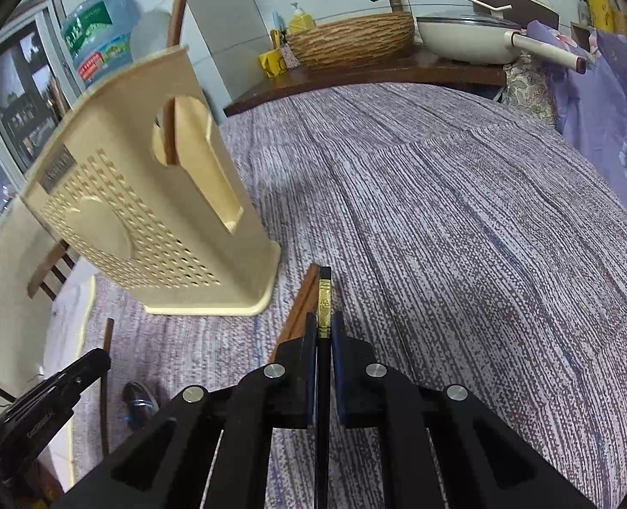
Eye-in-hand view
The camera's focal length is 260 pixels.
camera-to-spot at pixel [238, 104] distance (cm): 67
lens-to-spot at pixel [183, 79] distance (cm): 9
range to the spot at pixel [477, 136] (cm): 22
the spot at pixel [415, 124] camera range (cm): 26
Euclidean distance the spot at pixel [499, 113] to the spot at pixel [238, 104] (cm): 68
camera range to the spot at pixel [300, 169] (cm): 25
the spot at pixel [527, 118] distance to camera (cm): 22
